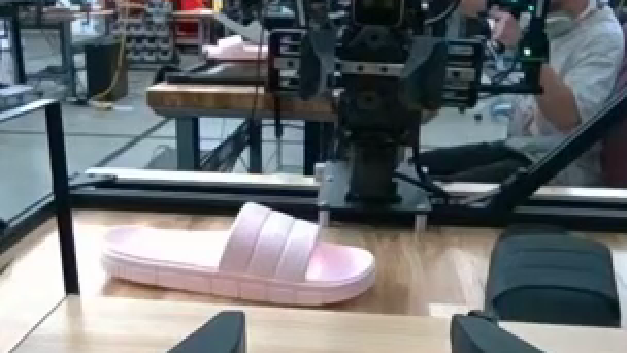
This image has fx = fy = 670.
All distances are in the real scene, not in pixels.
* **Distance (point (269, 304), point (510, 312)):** 19.6 cm
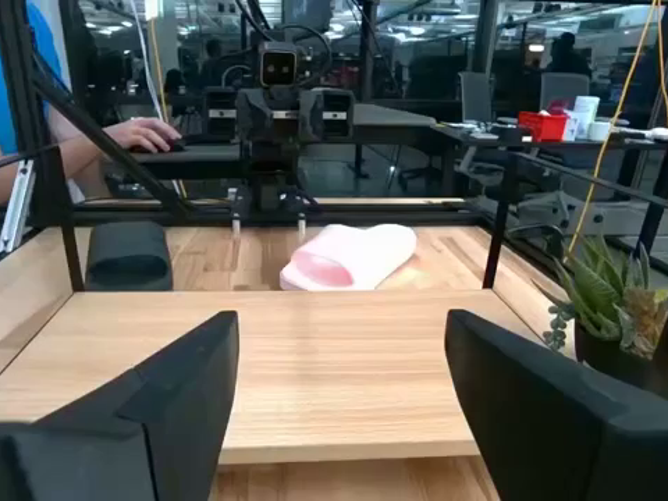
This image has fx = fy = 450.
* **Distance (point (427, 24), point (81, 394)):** 395.9 cm
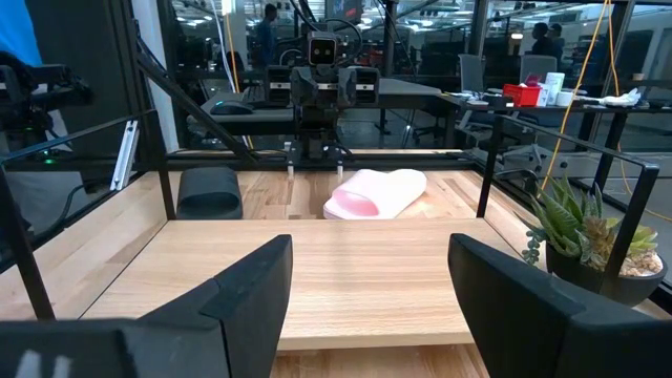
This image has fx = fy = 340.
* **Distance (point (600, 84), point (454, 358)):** 433.6 cm
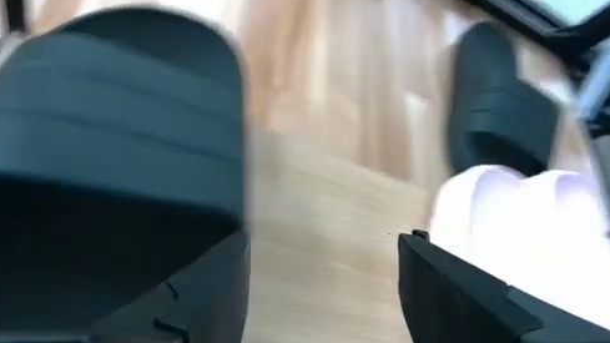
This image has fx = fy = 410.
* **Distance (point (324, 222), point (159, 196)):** 12.3 cm
